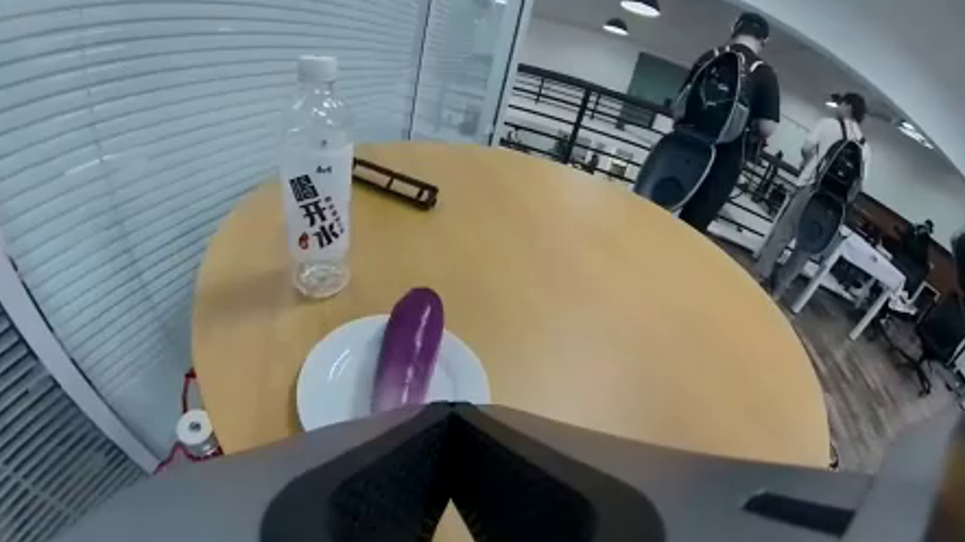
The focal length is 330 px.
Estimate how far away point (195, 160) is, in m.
0.432
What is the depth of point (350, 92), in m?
0.762
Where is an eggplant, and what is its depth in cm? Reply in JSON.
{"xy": [404, 346], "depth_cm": 24.7}
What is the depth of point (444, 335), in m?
0.306
